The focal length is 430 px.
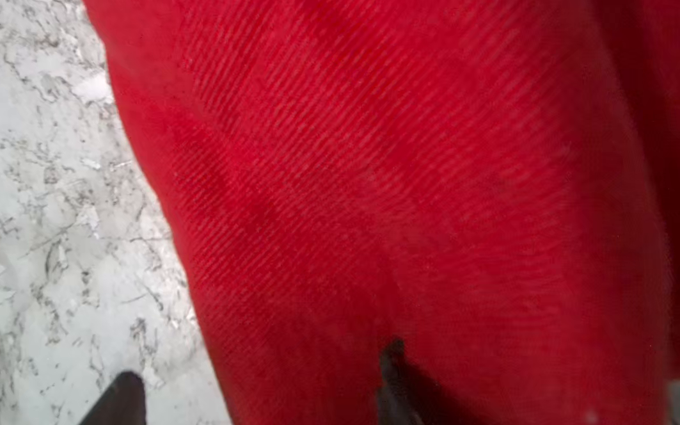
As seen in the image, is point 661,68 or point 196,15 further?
point 661,68

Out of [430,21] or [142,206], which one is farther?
[142,206]

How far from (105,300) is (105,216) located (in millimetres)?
26

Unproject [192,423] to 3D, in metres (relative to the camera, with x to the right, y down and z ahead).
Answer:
(-0.047, 0.061, 0.137)

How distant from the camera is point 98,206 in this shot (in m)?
0.127

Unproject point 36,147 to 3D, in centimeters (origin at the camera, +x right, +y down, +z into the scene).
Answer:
(-10.0, -1.9, 12.5)

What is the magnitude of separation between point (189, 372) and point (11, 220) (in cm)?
7.6

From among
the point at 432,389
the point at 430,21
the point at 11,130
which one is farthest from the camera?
the point at 11,130

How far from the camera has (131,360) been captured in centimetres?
13.4

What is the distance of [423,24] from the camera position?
0.229 feet

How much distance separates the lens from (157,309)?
5.17 inches

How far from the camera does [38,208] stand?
12.8 cm

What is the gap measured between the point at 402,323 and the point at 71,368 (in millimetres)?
112

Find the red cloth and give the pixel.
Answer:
(392, 82)

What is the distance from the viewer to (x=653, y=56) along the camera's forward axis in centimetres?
9.9

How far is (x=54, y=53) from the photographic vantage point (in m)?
0.120

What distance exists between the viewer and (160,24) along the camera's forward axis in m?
0.081

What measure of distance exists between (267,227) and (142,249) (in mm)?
59
